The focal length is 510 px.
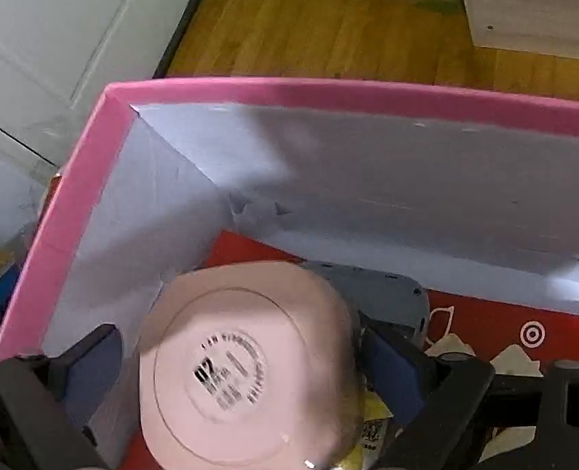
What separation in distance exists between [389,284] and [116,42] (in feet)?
4.19

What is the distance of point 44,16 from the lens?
102.9cm

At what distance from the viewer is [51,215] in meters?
0.15

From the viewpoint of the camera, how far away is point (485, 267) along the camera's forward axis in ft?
0.59

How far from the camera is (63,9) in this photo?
1073 mm

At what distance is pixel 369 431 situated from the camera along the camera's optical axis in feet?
0.52

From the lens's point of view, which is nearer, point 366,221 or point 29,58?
point 366,221

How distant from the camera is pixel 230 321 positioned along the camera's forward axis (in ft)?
0.52

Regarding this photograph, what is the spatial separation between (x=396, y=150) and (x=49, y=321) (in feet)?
0.39

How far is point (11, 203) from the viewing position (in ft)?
3.50

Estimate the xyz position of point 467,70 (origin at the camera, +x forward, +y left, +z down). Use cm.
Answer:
(102.4, -39.2, -35.0)

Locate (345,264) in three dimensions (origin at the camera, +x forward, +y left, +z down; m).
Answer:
(0.192, -0.021, 0.011)

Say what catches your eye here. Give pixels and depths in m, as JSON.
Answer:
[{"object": "tall pink cardboard box", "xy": [380, 99], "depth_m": 0.119}]

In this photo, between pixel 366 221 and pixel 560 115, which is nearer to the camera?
pixel 560 115

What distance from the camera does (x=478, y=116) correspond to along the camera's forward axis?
0.11m

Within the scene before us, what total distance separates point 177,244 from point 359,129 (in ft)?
0.32

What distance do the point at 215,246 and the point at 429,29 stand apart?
1.07m
